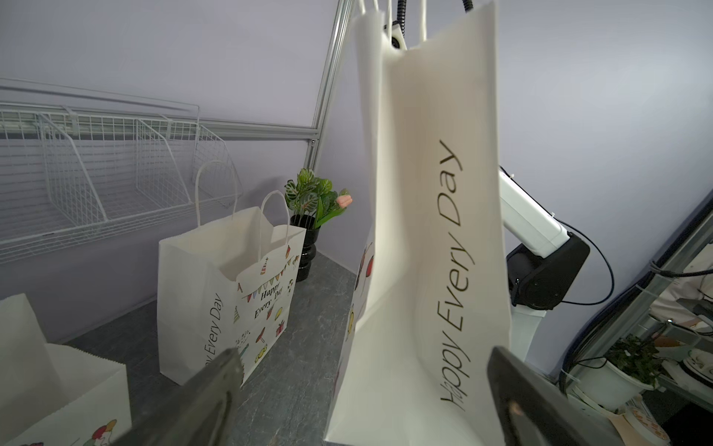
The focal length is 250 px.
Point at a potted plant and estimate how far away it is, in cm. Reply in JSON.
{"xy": [612, 381], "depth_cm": 68.5}
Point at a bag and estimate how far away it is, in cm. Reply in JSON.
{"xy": [63, 389], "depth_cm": 22.1}
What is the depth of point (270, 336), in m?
0.557
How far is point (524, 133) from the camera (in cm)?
66.1
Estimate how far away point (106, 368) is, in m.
0.222
